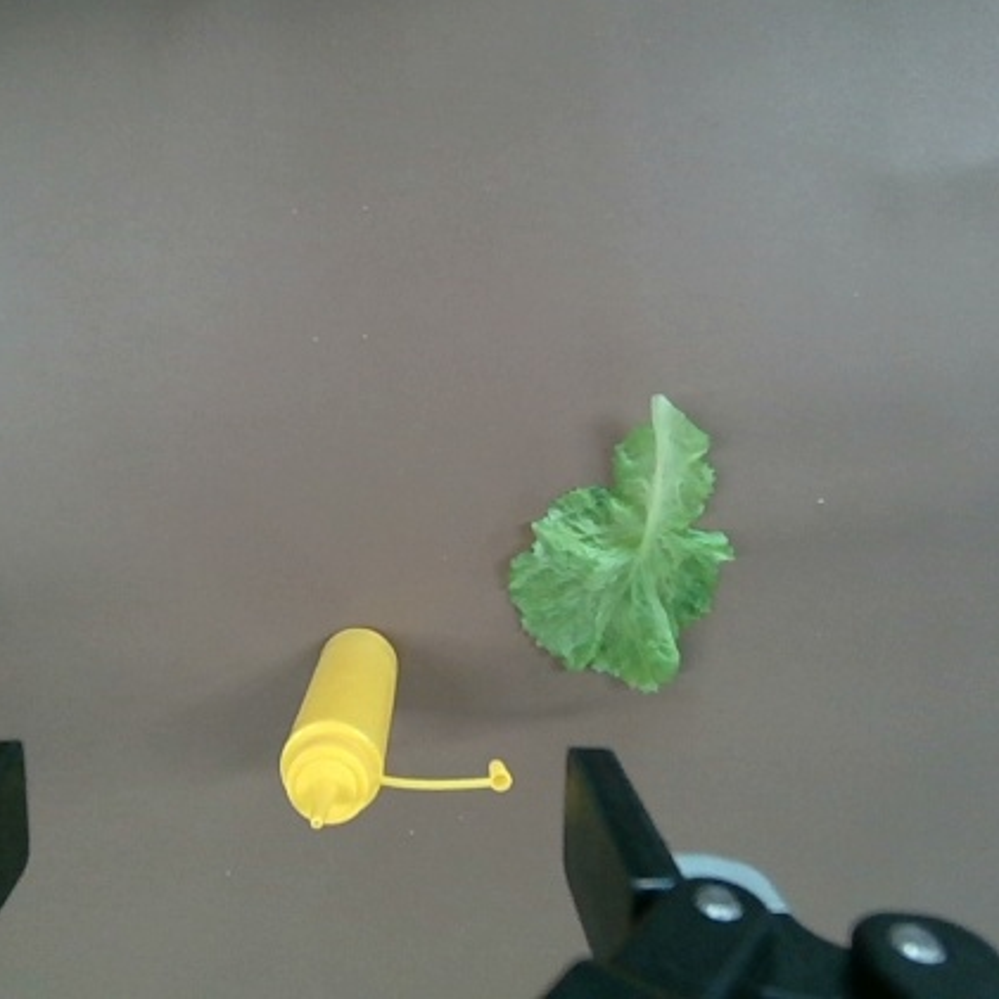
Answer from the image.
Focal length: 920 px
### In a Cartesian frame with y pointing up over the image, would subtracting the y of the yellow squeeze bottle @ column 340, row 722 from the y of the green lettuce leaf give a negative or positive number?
Positive.

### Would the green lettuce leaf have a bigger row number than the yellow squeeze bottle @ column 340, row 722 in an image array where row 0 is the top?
No.

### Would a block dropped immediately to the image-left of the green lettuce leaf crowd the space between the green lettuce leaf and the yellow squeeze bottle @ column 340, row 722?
Yes.

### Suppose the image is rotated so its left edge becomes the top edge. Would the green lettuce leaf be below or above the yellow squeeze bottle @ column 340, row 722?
Below.

